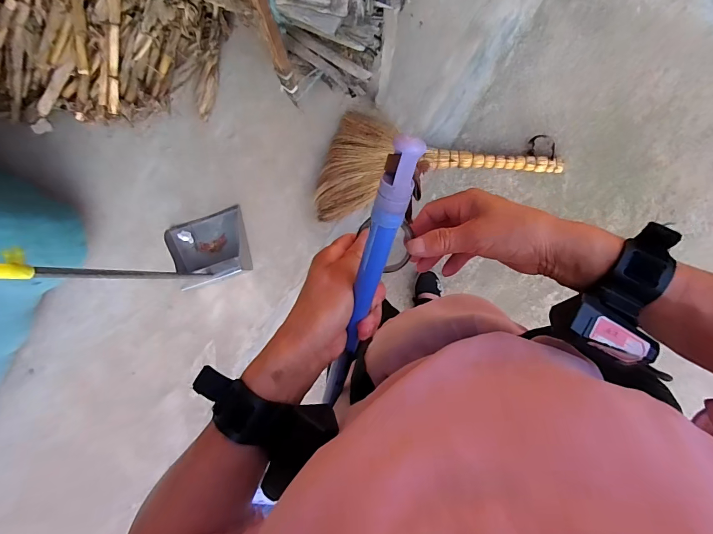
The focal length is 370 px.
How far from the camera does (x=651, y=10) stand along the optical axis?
1.137m

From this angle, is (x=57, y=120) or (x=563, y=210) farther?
(x=57, y=120)

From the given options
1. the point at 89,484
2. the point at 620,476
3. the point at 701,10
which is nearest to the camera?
the point at 620,476

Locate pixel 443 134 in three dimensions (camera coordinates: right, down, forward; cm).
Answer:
(28.7, -43.2, 119.3)

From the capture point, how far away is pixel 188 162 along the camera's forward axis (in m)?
1.243

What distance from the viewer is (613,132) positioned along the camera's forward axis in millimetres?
1154

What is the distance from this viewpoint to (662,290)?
0.245 meters

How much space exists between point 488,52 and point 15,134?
1.612 metres

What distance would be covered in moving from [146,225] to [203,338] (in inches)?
16.37

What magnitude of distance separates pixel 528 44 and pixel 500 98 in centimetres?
18.8

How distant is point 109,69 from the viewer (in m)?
1.180

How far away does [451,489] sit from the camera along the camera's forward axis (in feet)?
0.578

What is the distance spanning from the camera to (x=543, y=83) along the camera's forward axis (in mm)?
1162

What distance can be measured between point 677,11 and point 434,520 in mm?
1656

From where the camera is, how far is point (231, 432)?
27.9 cm

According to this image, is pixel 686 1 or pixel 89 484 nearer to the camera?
pixel 686 1

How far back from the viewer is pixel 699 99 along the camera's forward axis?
1136 millimetres

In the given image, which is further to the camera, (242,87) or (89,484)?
(89,484)

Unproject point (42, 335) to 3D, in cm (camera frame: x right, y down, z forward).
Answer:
(-105.8, 23.2, 130.3)

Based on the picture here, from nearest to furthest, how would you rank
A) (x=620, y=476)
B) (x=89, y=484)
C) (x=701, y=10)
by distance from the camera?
(x=620, y=476)
(x=701, y=10)
(x=89, y=484)

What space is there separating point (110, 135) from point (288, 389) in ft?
4.495

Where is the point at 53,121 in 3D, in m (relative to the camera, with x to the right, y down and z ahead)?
(-1.038, -0.500, 1.317)

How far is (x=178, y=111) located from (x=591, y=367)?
1397mm
